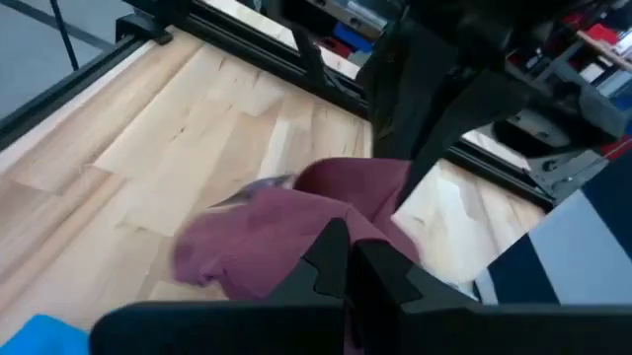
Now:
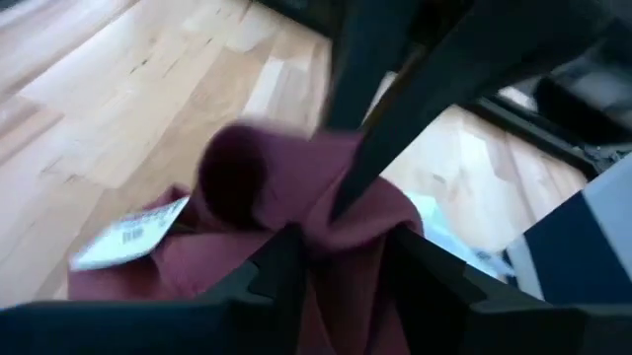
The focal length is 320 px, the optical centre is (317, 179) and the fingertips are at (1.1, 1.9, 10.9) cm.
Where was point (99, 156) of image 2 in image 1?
[156, 211]
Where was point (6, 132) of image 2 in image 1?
[90, 196]
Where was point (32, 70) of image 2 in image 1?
[102, 142]
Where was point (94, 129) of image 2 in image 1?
[150, 189]
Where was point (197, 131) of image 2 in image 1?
[226, 188]
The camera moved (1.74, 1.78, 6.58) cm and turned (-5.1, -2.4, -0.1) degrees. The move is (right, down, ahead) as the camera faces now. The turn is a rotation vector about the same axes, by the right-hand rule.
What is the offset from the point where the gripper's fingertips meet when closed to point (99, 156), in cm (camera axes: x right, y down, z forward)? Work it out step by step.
Match in image 1: (156, 211)
Lens distortion: small
Without the rotation = (156, 211) rotated by (5.1, 2.4, 0.1) degrees = (173, 182)
Parallax in x = 173 - 99 = 74 px
Pixels from centre = 173 - 317 = -144 px
Depth = (focal length · move right - pixels from centre · move ahead) / parallax = (320 · 1.74 - (-144) · 6.58) / 74 = (556.8 - (-947.52)) / 74 = 1504.32 / 74 = 20.3 cm
Right of the camera ≈ -14.0 cm
Down from the camera ≈ -1.5 cm
Offset = (right, down, depth) - fingertips = (-14.0, -1.5, 20.3) - (1.1, 1.9, 10.9) = (-15.1, -3.4, 9.4) cm
Between the fingers? no
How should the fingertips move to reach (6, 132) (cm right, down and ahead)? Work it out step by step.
Match in image 1: (90, 196)
Lens distortion: small
Without the rotation = (90, 196) rotated by (5.1, 2.4, 0.1) degrees = (110, 167)
Parallax in x = 110 - 6 = 104 px
Pixels from centre = 110 - 317 = -207 px
Depth = (focal length · move right - pixels from centre · move ahead) / parallax = (320 · 1.74 - (-207) · 6.58) / 104 = (556.8 - (-1362.06)) / 104 = 1918.86 / 104 = 18.5 cm
Right of the camera ≈ -18.2 cm
Down from the camera ≈ -2.7 cm
Offset = (right, down, depth) - fingertips = (-18.2, -2.7, 18.5) - (1.1, 1.9, 10.9) = (-19.3, -4.6, 7.6) cm
Between the fingers? no
